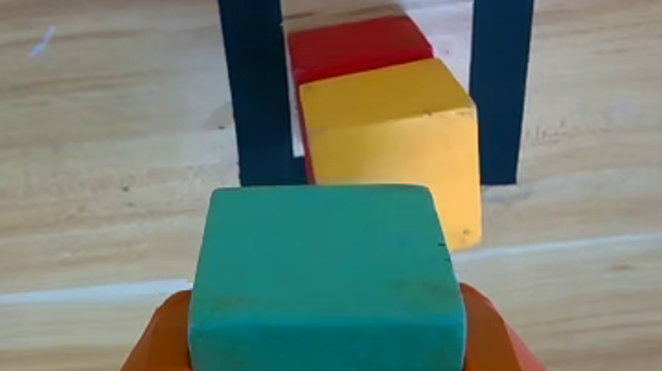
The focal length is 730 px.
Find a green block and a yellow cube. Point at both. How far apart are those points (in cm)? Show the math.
Green block: pixel (326, 305), depth ≈ 10.9 cm
Yellow cube: pixel (392, 122), depth ≈ 17.2 cm
Offset across the image ≈ 4.6 cm
Depth offset = 17.2 - 10.9 = 6.3 cm
Straight-line distance = √(offset across the image² + depth offset²) = √(4.6² + 6.3²) = 7.8 cm
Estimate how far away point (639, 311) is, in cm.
30.3
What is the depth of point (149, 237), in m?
0.277
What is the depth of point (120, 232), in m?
0.275
